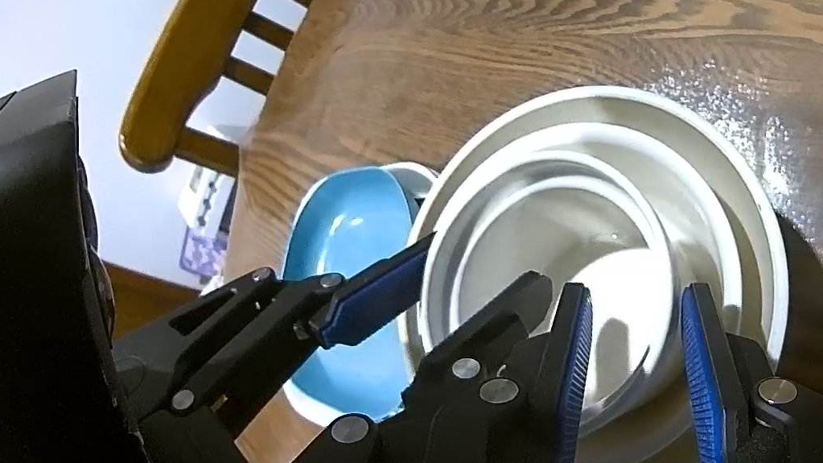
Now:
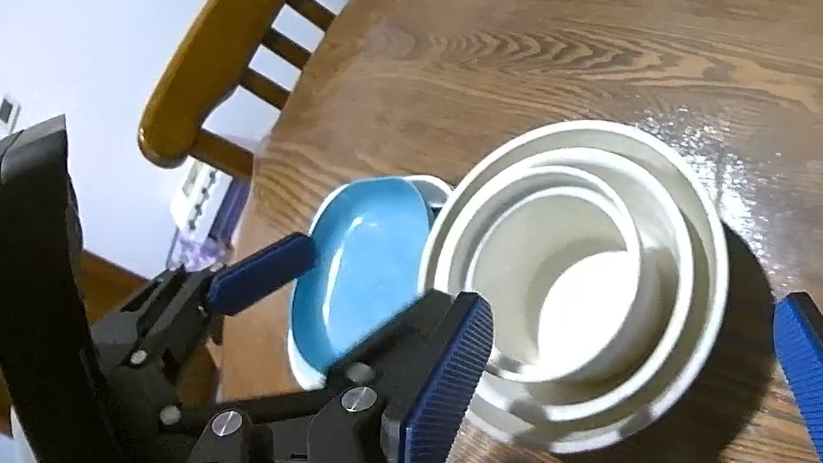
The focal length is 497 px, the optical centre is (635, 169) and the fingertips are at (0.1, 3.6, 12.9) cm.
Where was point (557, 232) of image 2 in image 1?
[558, 231]
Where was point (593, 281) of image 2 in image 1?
[619, 285]
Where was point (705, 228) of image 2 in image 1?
[751, 212]
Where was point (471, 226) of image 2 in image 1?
[451, 232]
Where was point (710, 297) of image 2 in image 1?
[766, 299]
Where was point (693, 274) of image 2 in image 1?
[740, 272]
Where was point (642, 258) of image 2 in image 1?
[671, 257]
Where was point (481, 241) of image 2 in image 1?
[465, 250]
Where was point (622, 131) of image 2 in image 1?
[633, 97]
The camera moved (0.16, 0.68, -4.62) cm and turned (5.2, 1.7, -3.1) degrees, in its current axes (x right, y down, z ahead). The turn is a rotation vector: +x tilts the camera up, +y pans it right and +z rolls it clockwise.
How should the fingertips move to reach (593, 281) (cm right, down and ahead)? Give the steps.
Match in image 1: (619, 285)
Lens distortion: small
Corrected for the turn = (619, 285) rotated by (-5.2, -1.7, 3.1) degrees = (596, 332)
Shift in y = 332 - 281 = 51 px
Pixels from centre = 332 - 169 = 163 px
Depth = (focal length * move down - pixels from centre * move ahead) / shift = (497 * 0.68 - 163 * (-4.62)) / 51 = (337.96 - (-753.06)) / 51 = 1091.02 / 51 = 21.4 cm
Right of the camera = (x - centre x) * depth / focal length = (593 - 635) * 21.4 / 497 = -1.8 cm
Down from the camera = (y - centre y) * depth / focal length = (281 - 169) * 21.4 / 497 = 4.8 cm
From the fingertips = (right, down, depth) - fingertips = (-1.8, 4.8, 21.4) - (0.1, 3.6, 12.9) = (-1.9, 1.2, 8.5) cm
Is that point where the fingertips would close? no
